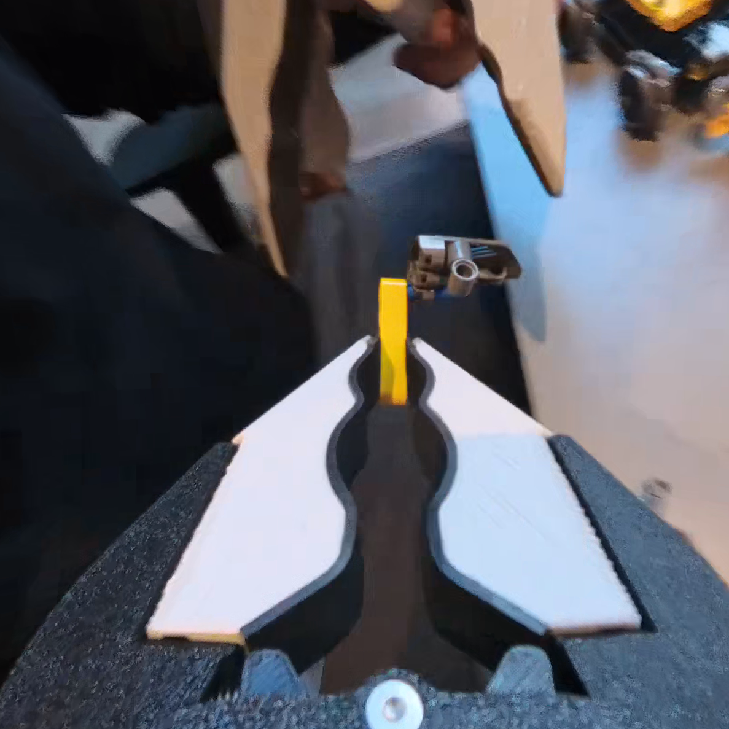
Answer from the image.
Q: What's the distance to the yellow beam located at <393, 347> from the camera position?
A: 147 millimetres
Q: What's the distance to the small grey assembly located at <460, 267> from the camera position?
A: 143 millimetres
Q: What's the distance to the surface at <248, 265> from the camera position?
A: 428 millimetres
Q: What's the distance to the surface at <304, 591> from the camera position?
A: 66 millimetres
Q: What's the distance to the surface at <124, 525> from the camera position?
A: 271 millimetres
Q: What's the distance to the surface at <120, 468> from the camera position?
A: 276 millimetres
